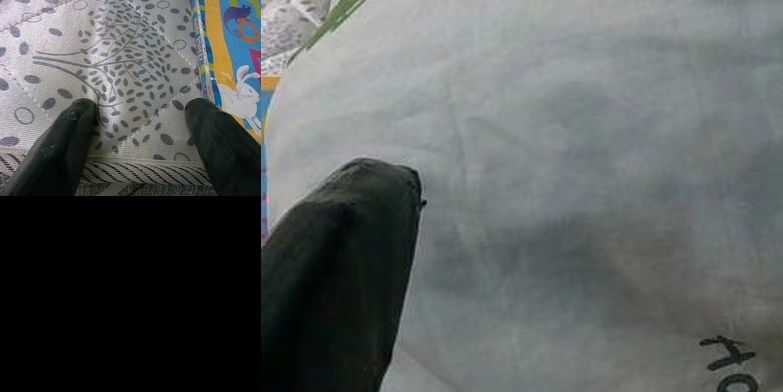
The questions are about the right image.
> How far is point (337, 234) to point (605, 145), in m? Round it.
Roughly 0.12 meters in a straight line.
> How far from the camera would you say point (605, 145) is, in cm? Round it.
I'd estimate 18 centimeters.
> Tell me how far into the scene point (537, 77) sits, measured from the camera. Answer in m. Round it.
Roughly 0.18 meters.
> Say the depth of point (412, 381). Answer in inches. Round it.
Approximately 9 inches.
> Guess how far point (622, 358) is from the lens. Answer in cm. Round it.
Roughly 21 centimeters.
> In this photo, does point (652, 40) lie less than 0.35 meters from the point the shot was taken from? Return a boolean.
true
